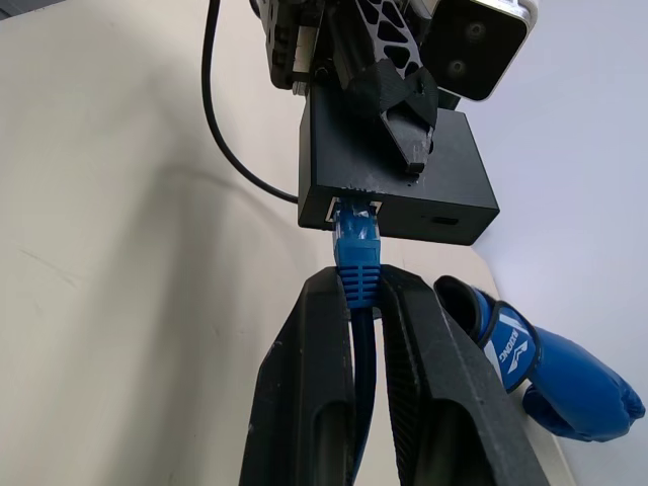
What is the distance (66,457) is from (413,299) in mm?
131

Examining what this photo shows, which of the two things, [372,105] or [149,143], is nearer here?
[372,105]

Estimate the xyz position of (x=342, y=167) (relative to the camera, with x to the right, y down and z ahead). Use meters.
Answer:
(0.006, -0.020, 0.105)

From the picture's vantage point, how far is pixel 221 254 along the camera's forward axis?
23.9 cm

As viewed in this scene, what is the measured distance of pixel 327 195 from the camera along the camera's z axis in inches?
4.04

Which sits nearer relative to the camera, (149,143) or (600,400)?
(149,143)

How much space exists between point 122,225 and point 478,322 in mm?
314

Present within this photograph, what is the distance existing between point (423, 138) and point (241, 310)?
0.15 meters

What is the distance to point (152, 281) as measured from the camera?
0.632ft

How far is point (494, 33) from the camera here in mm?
148

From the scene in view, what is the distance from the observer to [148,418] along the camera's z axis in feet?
0.52

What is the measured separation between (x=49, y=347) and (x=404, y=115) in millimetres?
148

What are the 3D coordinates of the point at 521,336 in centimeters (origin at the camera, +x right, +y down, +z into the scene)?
(19.3, 8.9, 37.8)

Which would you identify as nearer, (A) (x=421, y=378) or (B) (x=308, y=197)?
(A) (x=421, y=378)

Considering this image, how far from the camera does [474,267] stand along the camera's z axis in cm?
66.0

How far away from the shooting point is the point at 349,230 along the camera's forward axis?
0.10 meters

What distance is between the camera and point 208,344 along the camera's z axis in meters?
0.20
